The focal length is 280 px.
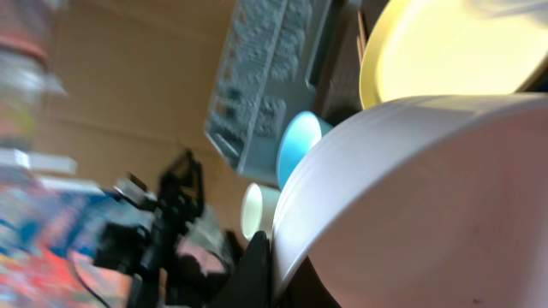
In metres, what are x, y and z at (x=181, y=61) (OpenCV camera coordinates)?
(-0.306, -0.310, 0.935)

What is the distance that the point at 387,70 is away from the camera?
0.31 metres

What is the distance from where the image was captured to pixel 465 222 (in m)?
0.13

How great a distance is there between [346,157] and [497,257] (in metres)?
0.10

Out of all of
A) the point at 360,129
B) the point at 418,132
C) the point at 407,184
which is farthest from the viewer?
the point at 407,184

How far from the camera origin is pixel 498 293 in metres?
0.12

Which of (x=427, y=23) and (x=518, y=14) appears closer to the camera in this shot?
(x=518, y=14)

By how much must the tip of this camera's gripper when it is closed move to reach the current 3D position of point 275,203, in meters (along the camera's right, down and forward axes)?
(0.005, 0.032, 0.275)

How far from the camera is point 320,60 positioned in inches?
17.05

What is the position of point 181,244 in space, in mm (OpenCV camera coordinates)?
(-155, 158, 478)

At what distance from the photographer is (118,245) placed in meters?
0.44

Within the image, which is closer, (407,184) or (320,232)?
(320,232)

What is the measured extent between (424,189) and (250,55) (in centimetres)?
79.6

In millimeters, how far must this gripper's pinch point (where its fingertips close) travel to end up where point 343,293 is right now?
59

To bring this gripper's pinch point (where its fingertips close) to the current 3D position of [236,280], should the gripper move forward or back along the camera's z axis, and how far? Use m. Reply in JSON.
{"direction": "back", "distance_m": 0.029}

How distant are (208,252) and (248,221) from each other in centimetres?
29.0

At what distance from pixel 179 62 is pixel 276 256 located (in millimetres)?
972

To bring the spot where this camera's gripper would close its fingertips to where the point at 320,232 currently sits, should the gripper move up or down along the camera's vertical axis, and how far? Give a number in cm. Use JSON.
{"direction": "up", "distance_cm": 1.6}

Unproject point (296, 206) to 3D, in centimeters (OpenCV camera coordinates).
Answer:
(0.7, 1.6, 8.3)

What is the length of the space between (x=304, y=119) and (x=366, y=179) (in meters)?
0.33

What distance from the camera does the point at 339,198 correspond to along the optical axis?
0.07m

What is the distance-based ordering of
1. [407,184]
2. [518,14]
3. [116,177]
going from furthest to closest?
[116,177], [518,14], [407,184]

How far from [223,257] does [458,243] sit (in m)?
0.61

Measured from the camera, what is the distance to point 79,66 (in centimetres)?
84.4

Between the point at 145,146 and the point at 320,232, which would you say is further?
the point at 145,146

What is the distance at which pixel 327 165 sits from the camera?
0.09 m

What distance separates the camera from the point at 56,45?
0.81 meters
